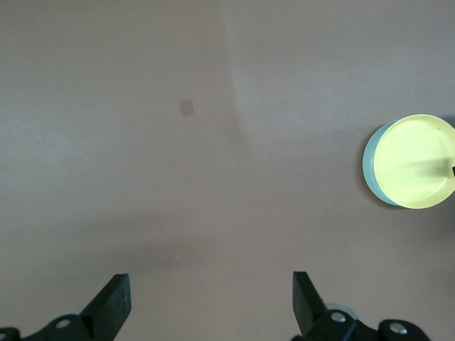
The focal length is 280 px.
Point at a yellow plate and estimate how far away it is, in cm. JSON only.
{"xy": [414, 154], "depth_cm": 55.6}
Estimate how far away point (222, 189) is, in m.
0.560
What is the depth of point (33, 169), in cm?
54.4
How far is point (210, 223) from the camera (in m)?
0.564
